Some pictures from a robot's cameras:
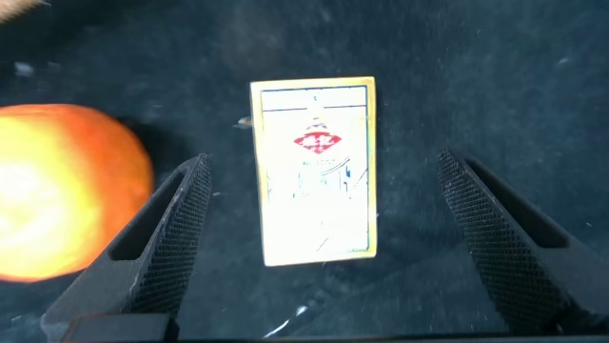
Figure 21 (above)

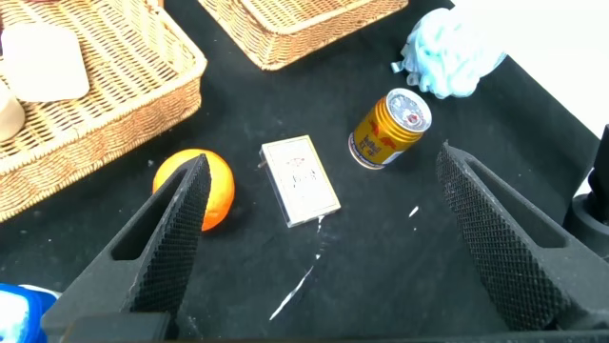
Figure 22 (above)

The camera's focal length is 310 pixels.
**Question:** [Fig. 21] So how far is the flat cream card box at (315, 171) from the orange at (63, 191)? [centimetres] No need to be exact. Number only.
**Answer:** 11

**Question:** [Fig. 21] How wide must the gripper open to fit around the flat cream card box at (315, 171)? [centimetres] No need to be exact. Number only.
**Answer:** 6

